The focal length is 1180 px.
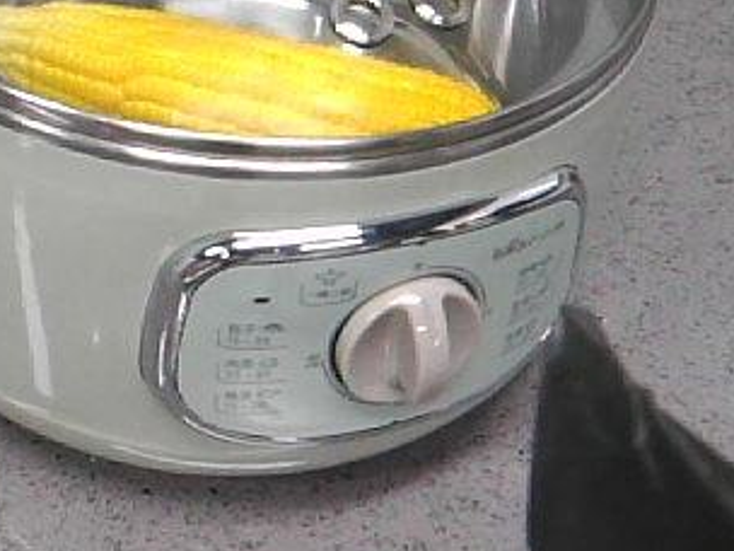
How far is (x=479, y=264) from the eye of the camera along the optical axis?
297mm

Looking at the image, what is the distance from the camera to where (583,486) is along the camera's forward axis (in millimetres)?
108

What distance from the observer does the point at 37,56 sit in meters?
0.335

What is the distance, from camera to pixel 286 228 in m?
0.272

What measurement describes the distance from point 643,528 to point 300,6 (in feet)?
1.181

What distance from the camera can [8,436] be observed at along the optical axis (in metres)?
0.362

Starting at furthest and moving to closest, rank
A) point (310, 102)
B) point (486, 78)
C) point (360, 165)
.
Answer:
point (486, 78) > point (310, 102) > point (360, 165)

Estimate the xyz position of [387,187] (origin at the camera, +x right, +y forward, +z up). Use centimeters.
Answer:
(0.5, 27.3, 2.0)

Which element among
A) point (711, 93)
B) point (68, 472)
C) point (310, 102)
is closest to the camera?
point (310, 102)

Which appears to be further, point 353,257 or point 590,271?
point 590,271

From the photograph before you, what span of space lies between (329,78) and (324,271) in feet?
0.218

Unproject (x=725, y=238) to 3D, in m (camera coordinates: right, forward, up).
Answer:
(0.138, 0.471, 0.015)

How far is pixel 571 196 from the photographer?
0.308 meters

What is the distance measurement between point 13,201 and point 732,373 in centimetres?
25.9

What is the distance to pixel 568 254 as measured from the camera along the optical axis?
1.060 ft

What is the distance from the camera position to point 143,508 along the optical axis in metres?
0.352

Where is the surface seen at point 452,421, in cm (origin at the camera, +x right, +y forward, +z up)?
(2.7, 39.0, -4.7)

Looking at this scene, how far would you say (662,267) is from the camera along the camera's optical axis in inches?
17.87

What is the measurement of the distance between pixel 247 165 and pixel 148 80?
2.81 inches

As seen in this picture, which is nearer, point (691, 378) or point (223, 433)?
point (223, 433)

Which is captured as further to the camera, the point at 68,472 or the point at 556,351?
the point at 68,472

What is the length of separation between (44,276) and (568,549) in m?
0.204

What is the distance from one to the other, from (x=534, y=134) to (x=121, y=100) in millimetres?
112
